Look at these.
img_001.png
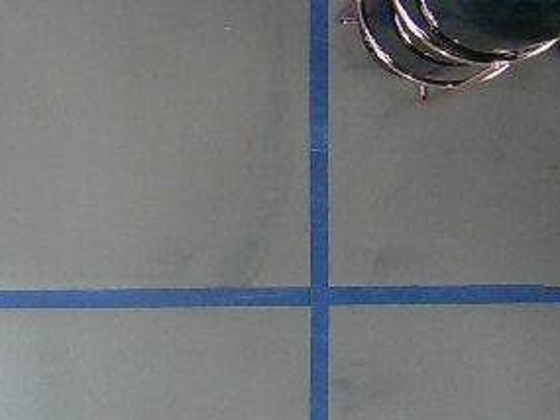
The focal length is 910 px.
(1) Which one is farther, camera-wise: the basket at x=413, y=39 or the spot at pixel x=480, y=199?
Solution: The spot at pixel x=480, y=199
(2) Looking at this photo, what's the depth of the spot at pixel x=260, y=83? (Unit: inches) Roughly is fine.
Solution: 19 inches
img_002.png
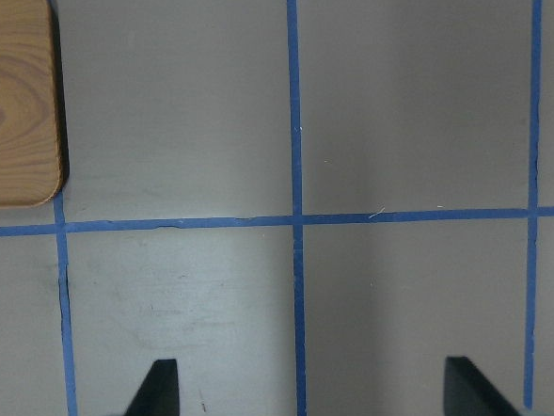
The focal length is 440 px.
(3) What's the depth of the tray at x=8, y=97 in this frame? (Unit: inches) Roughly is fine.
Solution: 17 inches
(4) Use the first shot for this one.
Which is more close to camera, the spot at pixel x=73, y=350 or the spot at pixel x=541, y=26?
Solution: The spot at pixel x=541, y=26
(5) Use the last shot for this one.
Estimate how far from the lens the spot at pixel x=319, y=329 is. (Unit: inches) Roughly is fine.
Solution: 18 inches
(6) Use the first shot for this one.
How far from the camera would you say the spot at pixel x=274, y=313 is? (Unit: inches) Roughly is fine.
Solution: 19 inches
